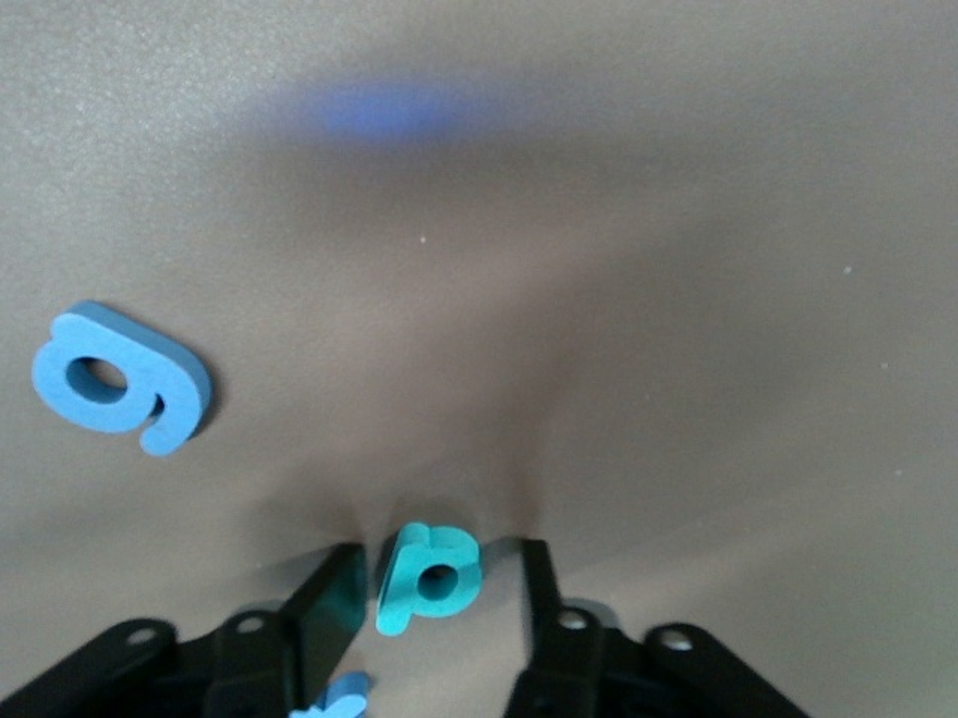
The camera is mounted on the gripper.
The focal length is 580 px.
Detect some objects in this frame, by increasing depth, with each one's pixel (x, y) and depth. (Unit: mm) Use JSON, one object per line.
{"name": "blue foam letter", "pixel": [168, 383], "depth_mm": 121}
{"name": "blue foam letter", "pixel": [431, 572], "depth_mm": 158}

